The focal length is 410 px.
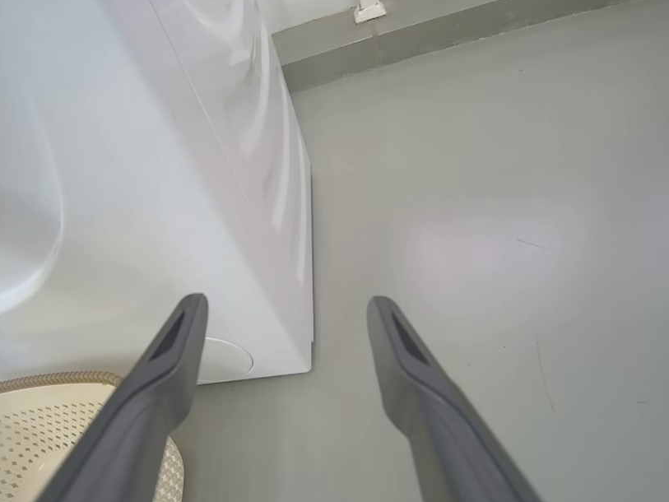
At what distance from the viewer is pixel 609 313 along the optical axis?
1.411ft

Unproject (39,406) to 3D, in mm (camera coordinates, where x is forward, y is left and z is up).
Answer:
(401, 324, -173)

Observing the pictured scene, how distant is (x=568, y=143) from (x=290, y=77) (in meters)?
0.576

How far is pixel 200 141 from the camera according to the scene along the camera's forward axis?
0.252 meters

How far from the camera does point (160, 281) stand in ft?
1.018

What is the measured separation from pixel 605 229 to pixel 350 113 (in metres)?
0.509

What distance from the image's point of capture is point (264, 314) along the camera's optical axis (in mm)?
347

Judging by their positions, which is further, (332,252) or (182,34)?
(332,252)

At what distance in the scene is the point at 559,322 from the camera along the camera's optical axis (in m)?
0.437

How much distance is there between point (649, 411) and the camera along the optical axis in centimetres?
36.4

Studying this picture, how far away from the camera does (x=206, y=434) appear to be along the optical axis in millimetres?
434

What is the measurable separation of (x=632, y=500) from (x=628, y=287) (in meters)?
0.205

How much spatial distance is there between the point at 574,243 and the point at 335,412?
1.091 feet

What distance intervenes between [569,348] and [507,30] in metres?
0.774

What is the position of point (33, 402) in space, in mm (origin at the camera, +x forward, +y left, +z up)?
(397, 328, -167)

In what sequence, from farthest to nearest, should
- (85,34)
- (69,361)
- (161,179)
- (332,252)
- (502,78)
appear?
(502,78) → (332,252) → (69,361) → (161,179) → (85,34)

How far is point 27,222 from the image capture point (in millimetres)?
281

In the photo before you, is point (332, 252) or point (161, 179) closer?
point (161, 179)

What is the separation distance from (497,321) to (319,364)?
0.640 ft

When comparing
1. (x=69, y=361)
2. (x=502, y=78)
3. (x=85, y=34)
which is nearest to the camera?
(x=85, y=34)

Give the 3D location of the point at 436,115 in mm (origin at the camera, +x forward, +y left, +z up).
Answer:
(762, -185, 248)

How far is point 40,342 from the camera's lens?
374mm

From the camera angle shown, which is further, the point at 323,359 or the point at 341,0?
the point at 341,0
